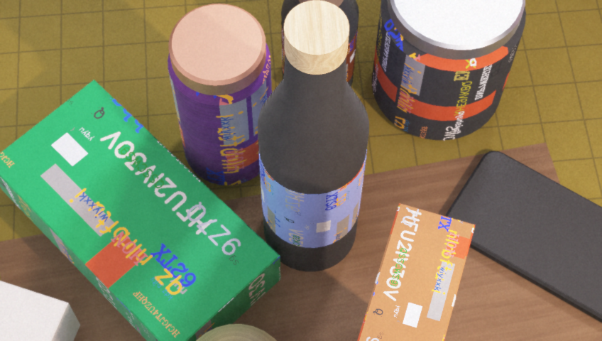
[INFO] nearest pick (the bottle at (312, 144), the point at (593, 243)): the bottle at (312, 144)
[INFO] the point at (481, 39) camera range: 637mm
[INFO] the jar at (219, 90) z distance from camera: 610mm
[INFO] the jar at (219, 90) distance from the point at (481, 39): 157mm
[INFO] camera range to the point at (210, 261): 651mm
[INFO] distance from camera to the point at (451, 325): 676mm
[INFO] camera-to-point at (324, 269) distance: 692mm
